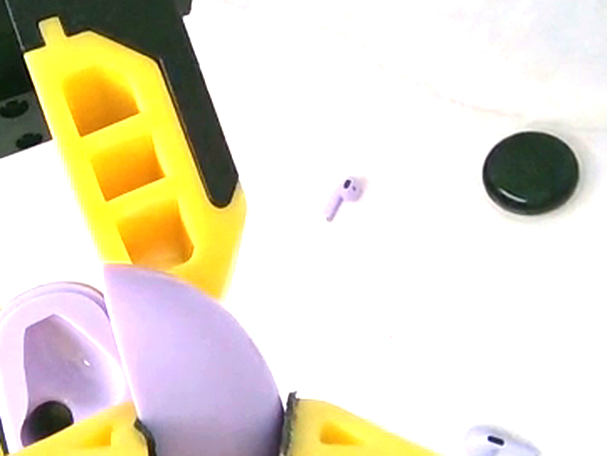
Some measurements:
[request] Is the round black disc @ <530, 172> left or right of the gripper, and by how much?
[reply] 17.4 centimeters to the right
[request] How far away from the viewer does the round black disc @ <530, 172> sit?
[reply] 36.4 centimeters
